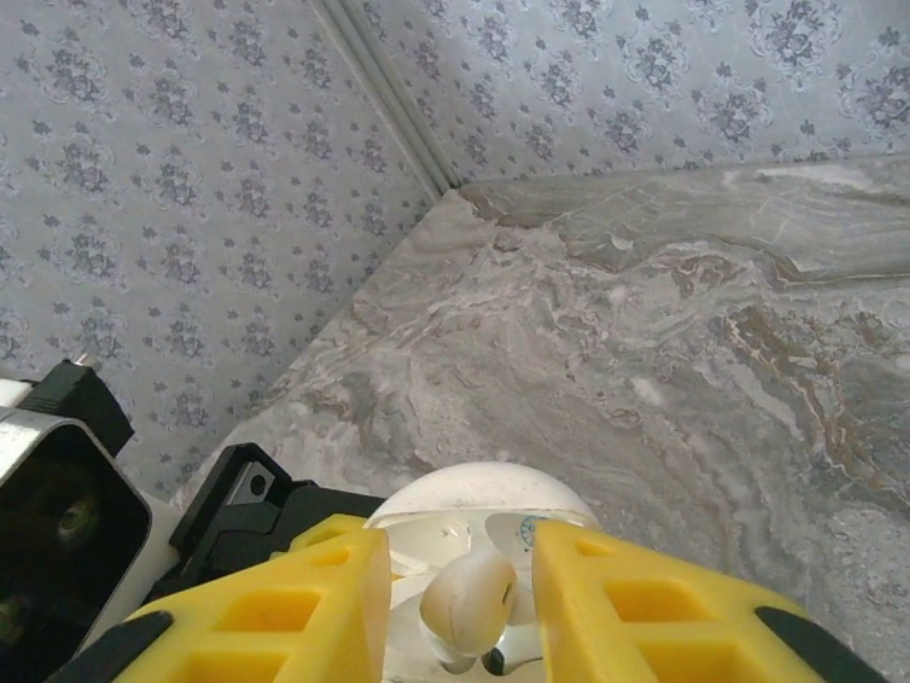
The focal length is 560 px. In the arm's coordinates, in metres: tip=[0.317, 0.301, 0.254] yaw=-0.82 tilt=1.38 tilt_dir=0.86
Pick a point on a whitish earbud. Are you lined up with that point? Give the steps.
Whitish earbud: pixel (469, 598)
Going straight down, the gripper lands at: (463, 552)
Gap right in the picture ≈ 0.002 m
Gap up in the picture ≈ -0.010 m
Picture right, in the arm's axes = (cos(yaw), sin(yaw)) = (cos(-0.82), sin(-0.82)) = (0.682, -0.731)
Picture up, in the arm's axes = (-sin(yaw), cos(yaw)) = (0.731, 0.682)
Move = gap right · picture right + gap up · picture up = 0.002 · (0.682, -0.731) + (-0.010) · (0.731, 0.682) = (-0.006, -0.008) m
Target = tip + move = (0.317, 0.301) + (-0.006, -0.008) = (0.311, 0.293) m
Distance to move = √((-0.006)² + (-0.008)²) = 0.010 m
Lined up (within 0.02 m)? 0.010 < 0.02, so yes
